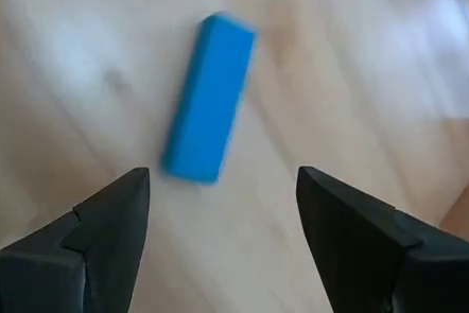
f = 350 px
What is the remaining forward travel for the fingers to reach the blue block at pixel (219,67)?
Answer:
about 0.068 meters
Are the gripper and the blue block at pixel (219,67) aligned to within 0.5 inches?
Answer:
no
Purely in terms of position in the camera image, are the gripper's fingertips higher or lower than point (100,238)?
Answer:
higher
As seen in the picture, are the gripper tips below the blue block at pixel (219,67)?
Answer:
yes
